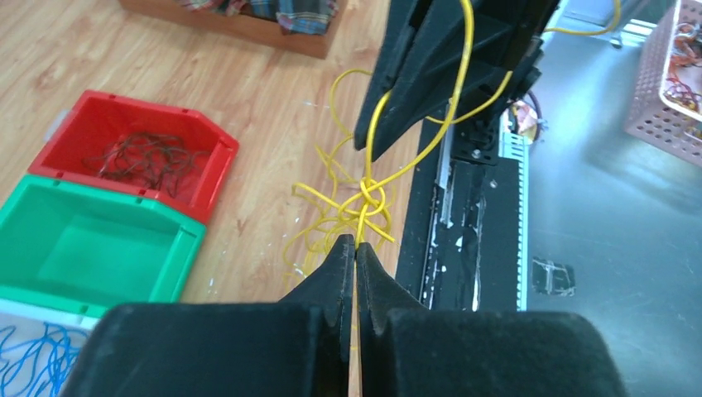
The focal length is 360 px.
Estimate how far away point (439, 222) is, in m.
0.483
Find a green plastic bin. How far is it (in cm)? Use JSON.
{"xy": [98, 246], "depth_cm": 42.0}
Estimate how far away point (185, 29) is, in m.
0.583
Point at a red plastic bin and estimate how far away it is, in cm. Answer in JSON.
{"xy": [108, 117], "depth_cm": 44.4}
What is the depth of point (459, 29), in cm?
12.6
